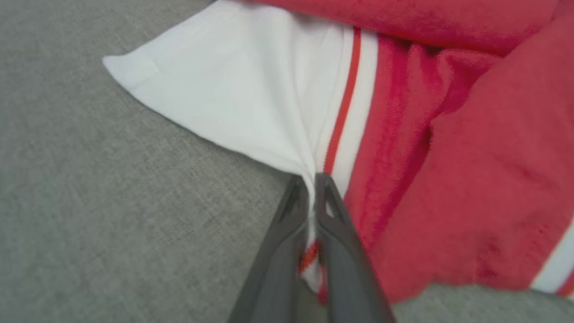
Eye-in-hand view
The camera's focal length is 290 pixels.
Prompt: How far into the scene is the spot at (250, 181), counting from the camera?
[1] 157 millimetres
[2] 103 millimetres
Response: [2]

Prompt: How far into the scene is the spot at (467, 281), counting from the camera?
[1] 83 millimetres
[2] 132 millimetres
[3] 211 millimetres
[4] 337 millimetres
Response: [1]

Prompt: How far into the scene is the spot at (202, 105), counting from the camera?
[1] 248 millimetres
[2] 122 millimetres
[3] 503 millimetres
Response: [2]

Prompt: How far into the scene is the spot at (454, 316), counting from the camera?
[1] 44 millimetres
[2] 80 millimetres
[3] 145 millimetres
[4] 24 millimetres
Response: [2]

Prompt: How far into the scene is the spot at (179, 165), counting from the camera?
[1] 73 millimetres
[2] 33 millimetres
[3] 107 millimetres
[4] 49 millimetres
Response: [3]

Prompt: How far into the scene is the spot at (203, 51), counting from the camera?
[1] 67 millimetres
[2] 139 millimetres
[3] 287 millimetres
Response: [2]

